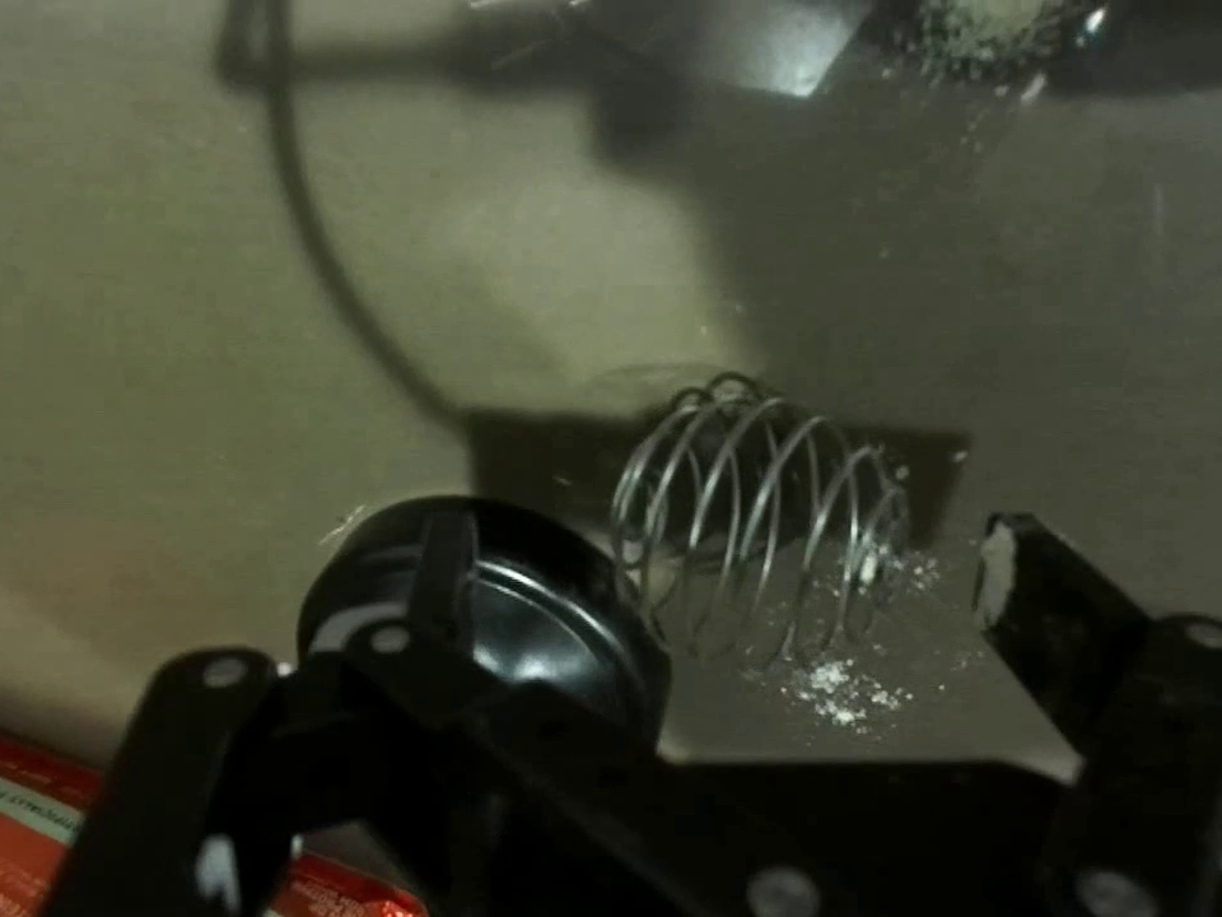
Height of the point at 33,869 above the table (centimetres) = 4.7
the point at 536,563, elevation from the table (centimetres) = 1.6
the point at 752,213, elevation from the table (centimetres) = 0.0
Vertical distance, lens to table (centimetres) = 17.5
